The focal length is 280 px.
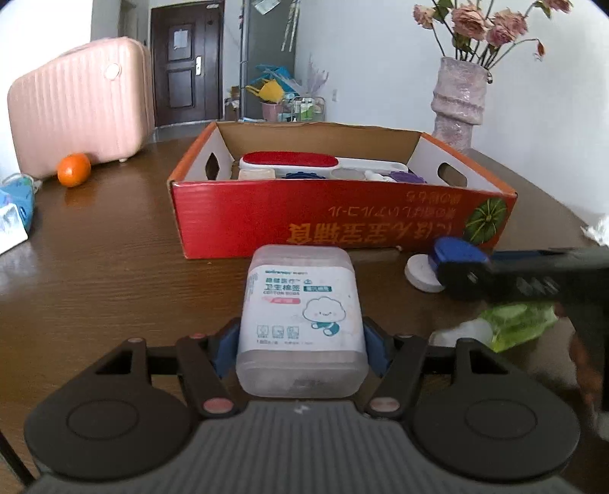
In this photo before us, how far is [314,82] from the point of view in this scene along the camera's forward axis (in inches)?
80.06

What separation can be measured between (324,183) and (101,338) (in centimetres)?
19.3

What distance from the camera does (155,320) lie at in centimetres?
17.3

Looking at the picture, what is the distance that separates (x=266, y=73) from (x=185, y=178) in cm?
264.4

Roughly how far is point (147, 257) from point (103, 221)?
108 mm

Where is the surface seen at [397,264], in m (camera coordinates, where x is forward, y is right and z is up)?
(0.237, 0.082, -0.010)

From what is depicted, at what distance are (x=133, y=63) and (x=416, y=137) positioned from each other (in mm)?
488

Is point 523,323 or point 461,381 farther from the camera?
point 523,323

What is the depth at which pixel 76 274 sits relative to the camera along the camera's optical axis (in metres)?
0.198

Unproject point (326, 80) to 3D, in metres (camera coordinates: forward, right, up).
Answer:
(1.821, 0.171, 1.276)

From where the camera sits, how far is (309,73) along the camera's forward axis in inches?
83.75

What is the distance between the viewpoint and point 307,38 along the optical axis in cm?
205.0

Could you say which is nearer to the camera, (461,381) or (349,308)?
(461,381)

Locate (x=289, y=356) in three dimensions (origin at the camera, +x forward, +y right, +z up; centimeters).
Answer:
(11.1, -0.6, -4.2)

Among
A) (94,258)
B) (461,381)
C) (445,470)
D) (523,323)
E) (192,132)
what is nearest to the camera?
(445,470)

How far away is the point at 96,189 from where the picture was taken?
1.114 ft

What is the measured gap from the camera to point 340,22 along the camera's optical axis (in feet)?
4.694

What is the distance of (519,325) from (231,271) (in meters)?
0.222

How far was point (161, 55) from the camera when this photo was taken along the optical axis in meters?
3.221

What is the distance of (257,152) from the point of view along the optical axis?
1.200ft

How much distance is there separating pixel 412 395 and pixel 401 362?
0.017 metres

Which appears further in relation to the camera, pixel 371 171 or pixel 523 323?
pixel 371 171

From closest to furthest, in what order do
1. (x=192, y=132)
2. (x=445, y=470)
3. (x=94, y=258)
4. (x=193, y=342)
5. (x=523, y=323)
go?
(x=445, y=470) < (x=193, y=342) < (x=523, y=323) < (x=94, y=258) < (x=192, y=132)
